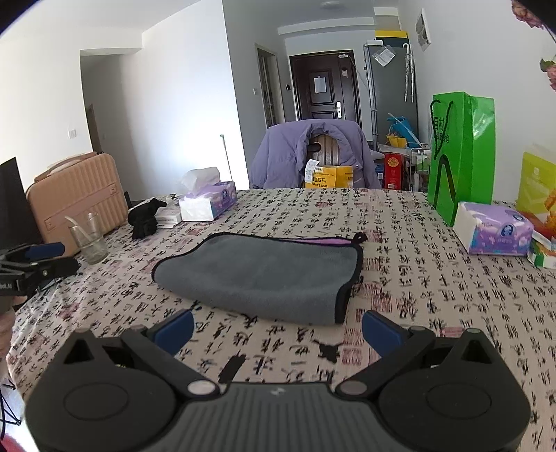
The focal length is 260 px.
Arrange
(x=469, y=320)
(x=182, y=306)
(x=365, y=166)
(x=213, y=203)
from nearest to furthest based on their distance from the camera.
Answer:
1. (x=469, y=320)
2. (x=182, y=306)
3. (x=213, y=203)
4. (x=365, y=166)

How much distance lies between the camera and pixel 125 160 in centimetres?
341.8

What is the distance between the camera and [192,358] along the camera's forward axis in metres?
0.26

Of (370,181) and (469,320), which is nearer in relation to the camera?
(469,320)

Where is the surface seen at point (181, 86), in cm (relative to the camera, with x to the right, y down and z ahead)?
(-121.6, -204.5, 255.8)

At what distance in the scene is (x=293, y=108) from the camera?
14.090ft

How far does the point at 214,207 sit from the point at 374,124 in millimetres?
2777

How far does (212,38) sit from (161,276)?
309.5 centimetres

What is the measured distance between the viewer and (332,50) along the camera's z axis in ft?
11.48

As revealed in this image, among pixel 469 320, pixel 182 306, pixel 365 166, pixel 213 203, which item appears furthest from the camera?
pixel 365 166

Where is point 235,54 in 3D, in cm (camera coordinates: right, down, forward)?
(-51.1, -228.4, 233.8)

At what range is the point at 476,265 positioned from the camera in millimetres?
323

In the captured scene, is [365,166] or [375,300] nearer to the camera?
[375,300]

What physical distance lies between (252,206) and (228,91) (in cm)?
251.7

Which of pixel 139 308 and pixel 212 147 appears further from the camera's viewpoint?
pixel 212 147

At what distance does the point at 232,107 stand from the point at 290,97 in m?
2.10

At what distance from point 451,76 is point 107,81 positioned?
14.494 feet

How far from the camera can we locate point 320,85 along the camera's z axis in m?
3.97

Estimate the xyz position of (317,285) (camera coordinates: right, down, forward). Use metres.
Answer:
(0.047, 0.043, 0.319)

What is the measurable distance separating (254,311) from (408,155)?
1.91 meters

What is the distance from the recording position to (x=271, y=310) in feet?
0.98

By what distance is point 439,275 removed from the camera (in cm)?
32.3

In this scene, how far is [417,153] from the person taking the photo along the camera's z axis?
65.09 inches
